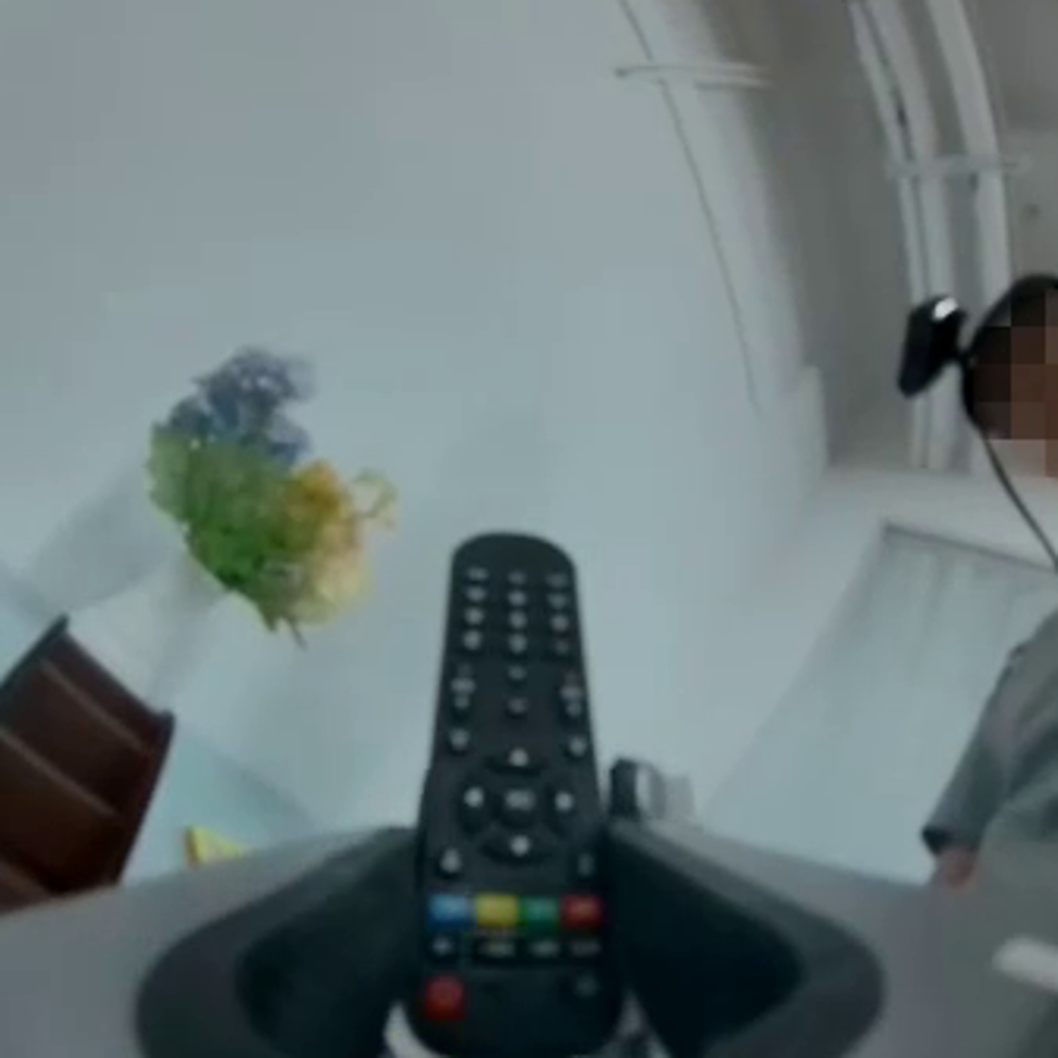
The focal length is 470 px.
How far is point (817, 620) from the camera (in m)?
1.174
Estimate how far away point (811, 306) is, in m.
1.296
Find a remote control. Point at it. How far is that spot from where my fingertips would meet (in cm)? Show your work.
Where the fingertips would meet: pixel (541, 813), depth ≈ 11.0 cm
Remote control: pixel (513, 736), depth ≈ 10.9 cm
Ahead = object depth - fingertip depth = 10.9 - 11.0 = -0.1 cm
Right of the fingertips ≈ -0.7 cm
Down from the fingertips ≈ -2.0 cm
Straight-line distance = sqrt(ahead^2 + right^2 + down^2) = sqrt((-0.1)^2 + (-0.7)^2 + (-2.0)^2) = 2.1 cm
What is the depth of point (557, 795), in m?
0.102
